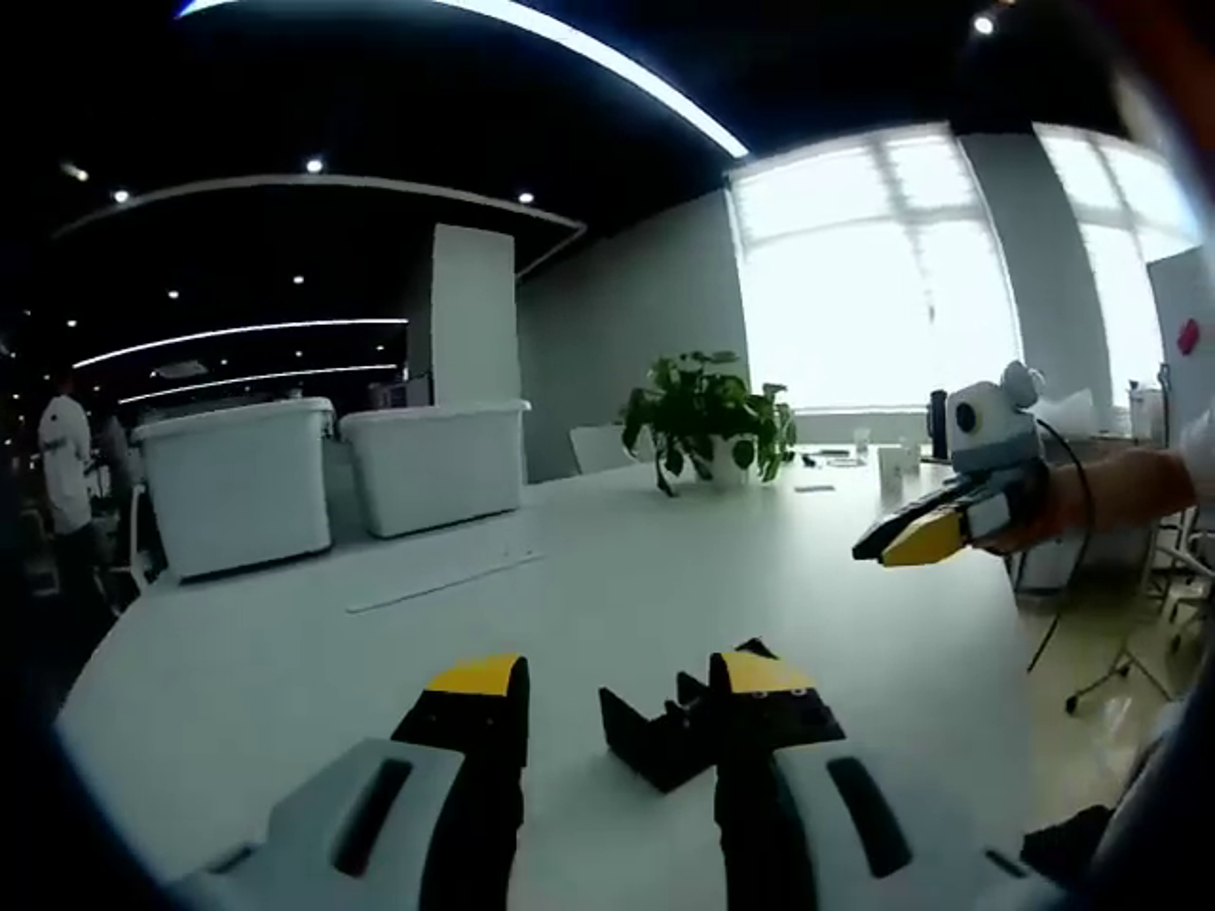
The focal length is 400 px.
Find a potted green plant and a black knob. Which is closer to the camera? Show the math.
Potted green plant: at (697, 407), depth ≈ 84.1 cm
Black knob: at (963, 412), depth ≈ 21.2 cm
Comparison: 21.2 < 84.1
Closer: black knob
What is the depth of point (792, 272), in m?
2.09
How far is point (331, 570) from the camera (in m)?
0.49
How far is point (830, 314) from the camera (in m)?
1.98
